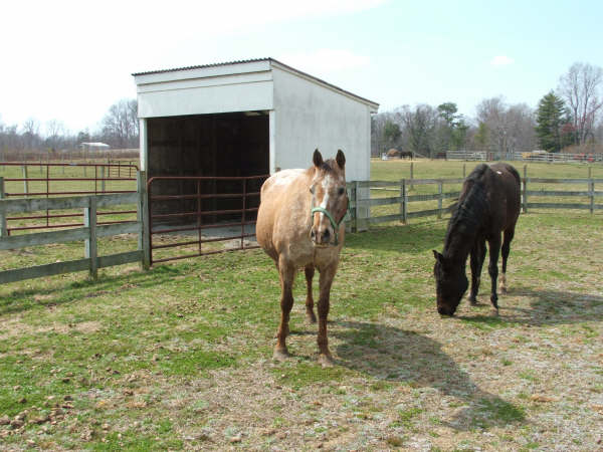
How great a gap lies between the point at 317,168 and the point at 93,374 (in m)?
2.36

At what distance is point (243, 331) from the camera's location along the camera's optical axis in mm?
4723

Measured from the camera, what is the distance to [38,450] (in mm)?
2684

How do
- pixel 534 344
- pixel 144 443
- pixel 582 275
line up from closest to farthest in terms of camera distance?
pixel 144 443, pixel 534 344, pixel 582 275

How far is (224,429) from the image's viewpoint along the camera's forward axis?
2951 mm

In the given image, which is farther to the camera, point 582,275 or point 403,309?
point 582,275

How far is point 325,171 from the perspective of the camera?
382 centimetres

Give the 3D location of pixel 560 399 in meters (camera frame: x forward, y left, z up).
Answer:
(3.39, -1.82, -1.22)

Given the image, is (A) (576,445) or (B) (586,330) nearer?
(A) (576,445)

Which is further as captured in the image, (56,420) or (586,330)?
(586,330)

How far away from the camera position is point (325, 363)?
13.1ft

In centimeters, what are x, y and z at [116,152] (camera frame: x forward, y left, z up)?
(5372, 2070, 825)

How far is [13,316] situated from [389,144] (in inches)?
2704

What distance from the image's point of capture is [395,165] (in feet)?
143

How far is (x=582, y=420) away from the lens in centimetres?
309

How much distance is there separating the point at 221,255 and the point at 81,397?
5.17 meters

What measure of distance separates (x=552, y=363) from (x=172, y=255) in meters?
6.29

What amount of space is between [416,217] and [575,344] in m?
9.00

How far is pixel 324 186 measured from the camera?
12.2ft

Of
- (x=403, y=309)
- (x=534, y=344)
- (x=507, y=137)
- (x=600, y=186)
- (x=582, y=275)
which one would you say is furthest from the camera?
(x=507, y=137)

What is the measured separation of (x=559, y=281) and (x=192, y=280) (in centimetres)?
516

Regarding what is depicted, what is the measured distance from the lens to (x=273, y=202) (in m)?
4.90

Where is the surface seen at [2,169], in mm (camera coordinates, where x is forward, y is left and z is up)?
(39000, 24238, 4603)
